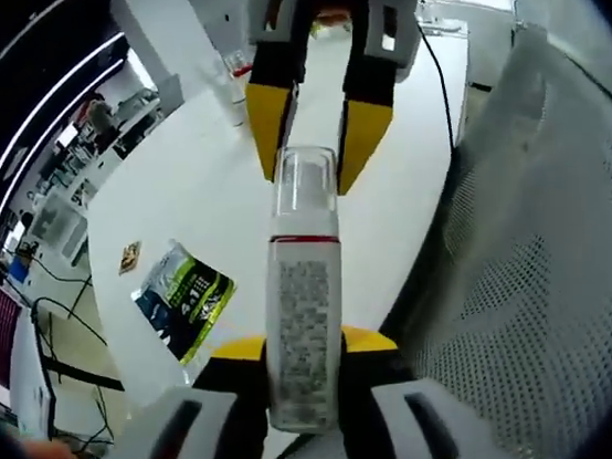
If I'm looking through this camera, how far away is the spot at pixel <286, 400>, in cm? roughly 6.9 centimeters
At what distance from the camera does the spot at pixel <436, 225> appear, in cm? roughly 21.4 centimeters
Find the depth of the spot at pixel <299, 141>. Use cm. roughly 36.1 centimeters
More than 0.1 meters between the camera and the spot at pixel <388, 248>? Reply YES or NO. YES
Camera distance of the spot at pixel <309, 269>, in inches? roughly 3.2 inches
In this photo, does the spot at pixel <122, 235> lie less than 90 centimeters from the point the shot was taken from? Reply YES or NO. YES
